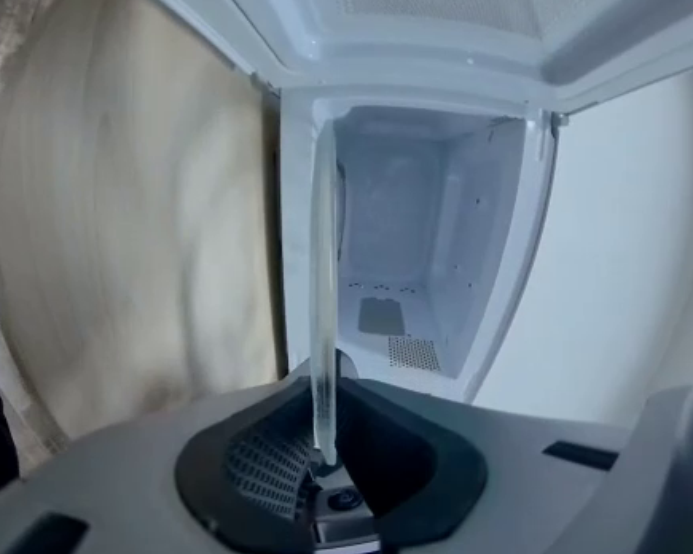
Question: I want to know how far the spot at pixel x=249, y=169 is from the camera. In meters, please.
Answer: 0.169 meters.

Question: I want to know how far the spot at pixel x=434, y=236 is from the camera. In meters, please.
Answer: 0.434 meters.

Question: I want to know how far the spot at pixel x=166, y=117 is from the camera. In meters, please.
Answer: 0.081 meters.

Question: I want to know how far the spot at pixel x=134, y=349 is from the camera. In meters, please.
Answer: 0.087 meters.

